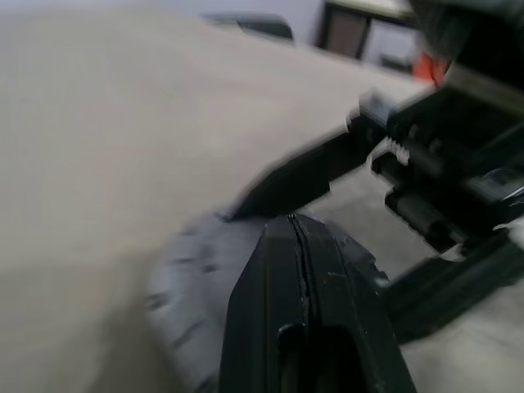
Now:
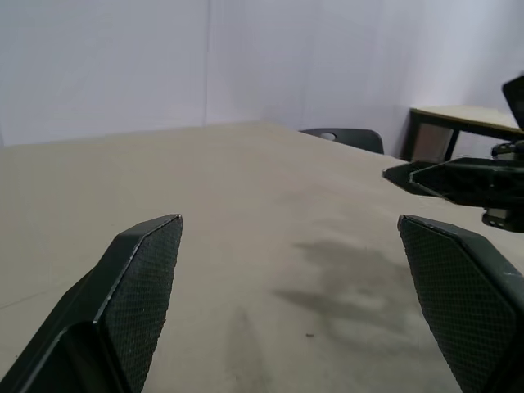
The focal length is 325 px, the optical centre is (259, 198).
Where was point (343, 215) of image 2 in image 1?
[235, 109]
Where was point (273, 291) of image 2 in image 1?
[133, 208]
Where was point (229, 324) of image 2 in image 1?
[64, 259]
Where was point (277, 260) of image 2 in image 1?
[144, 169]
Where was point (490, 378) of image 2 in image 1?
on the gripper
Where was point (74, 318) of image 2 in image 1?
on the gripper
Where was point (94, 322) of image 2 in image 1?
on the gripper
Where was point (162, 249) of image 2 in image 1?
on the gripper
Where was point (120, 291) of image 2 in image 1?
on the gripper
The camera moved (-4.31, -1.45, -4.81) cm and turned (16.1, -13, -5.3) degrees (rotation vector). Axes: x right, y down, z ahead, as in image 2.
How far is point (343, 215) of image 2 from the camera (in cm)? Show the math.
Same point in image 1: (235, 109)
Lens distortion: small
Corrected for the turn = (235, 109) rotated by (-16.1, 13, 5.3) degrees = (313, 204)
Shift in x = 313 − 343 = -30 px
Pixels from centre = 313 − 259 = 54 px
Depth = (focal length × move right − pixels from centre × move ahead) / shift = (325 × (-4.31) − 54 × (-4.81)) / (-30) = (-1400.75 − (-259.74)) / (-30) = -1141.01 / (-30) = 38.0 cm
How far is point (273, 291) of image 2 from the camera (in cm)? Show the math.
Same point in image 1: (133, 208)
Lens distortion: small
Corrected for the turn = (133, 208) rotated by (-16.1, 13, 5.3) degrees = (204, 291)
Shift in x = 204 − 273 = -69 px
Pixels from centre = 204 − 259 = -55 px
Depth = (focal length × move right − pixels from centre × move ahead) / shift = (325 × (-4.31) − (-55) × (-4.81)) / (-69) = (-1400.75 − 264.55) / (-69) = -1665.3 / (-69) = 24.1 cm
